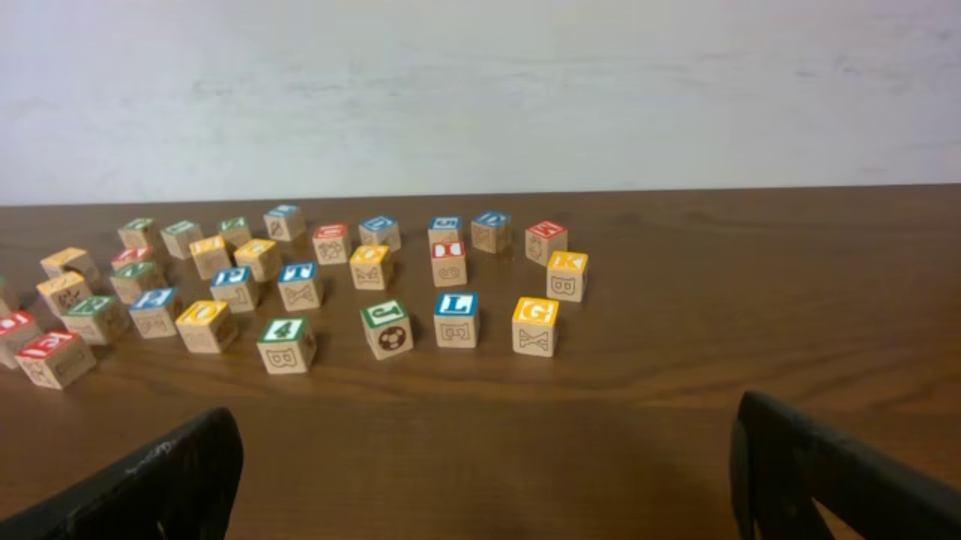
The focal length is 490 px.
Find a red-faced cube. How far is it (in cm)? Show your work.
Location: (54, 359)
Edges: (41, 338), (73, 381)
Apparent size = √((73 - 41)² + (381 - 338)²) = 54 px
Physical size ≈ 4.0 cm
Depth = focal length · physical size / apparent size = 490 · 4.0 / 54 = 36.3 cm
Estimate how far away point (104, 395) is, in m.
0.35
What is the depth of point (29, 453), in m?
0.31
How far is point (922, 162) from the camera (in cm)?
54.8
